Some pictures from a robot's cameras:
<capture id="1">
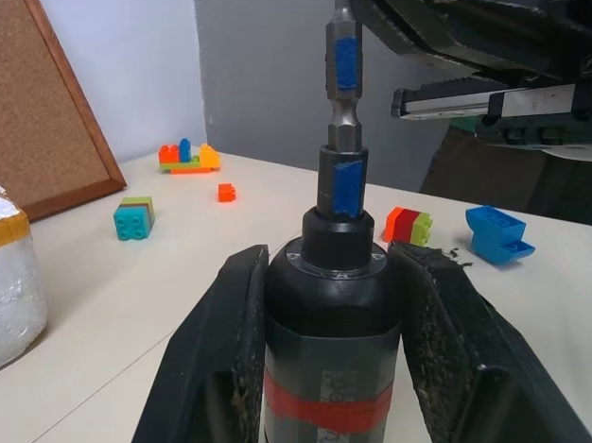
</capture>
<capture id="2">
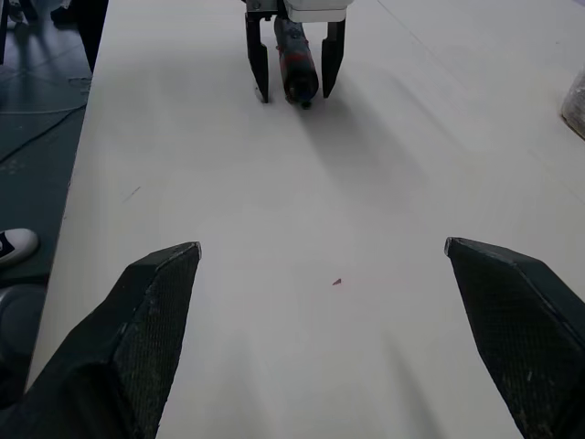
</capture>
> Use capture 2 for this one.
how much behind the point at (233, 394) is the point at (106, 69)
18.3 centimetres.
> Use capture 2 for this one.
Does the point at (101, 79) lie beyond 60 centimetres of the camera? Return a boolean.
False
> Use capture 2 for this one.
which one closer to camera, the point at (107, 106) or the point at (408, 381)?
The point at (408, 381).
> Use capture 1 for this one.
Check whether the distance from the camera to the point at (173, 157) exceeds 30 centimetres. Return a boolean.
True
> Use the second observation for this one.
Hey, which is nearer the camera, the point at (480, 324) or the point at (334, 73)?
The point at (480, 324).
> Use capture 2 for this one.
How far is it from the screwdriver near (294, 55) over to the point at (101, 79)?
18.4 centimetres.
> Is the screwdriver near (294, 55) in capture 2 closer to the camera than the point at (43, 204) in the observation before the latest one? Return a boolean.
True
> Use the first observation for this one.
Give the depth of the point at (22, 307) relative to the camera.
24.1 centimetres.
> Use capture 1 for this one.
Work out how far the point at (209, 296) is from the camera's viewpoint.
7.3 centimetres.
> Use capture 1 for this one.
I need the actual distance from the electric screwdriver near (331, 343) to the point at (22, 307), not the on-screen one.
24.9 centimetres.
